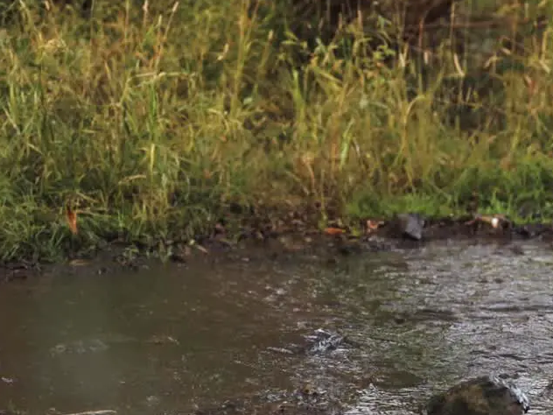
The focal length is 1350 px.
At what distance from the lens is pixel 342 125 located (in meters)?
7.02

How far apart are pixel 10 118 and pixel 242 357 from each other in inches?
87.8

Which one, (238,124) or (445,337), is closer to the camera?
(445,337)

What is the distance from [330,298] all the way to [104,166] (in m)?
1.50

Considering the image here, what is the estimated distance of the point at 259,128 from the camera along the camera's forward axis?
7.46 meters

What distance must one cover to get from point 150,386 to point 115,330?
759mm

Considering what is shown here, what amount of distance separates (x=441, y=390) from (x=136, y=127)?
9.12ft

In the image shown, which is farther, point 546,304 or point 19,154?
point 19,154

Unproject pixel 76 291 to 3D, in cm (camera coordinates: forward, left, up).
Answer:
(540, 80, -34)

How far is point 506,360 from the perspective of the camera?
435cm

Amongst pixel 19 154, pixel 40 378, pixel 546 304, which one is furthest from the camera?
pixel 19 154

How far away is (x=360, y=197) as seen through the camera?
6829 millimetres

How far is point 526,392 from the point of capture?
13.0 feet

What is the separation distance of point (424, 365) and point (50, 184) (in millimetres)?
2468

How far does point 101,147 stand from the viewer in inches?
247

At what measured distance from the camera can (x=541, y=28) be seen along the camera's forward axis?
8782 millimetres

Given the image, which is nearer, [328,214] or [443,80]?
[328,214]

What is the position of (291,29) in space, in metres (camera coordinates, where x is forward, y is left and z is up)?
(8.83, -0.10, 1.16)

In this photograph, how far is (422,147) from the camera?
720 centimetres

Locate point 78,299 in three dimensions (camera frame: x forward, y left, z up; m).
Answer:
(5.24, 0.77, -0.36)

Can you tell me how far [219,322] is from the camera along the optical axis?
4.88 metres

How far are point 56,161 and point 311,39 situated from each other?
3.19m

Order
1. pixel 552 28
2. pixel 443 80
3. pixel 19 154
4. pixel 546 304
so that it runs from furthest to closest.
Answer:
pixel 443 80, pixel 552 28, pixel 19 154, pixel 546 304
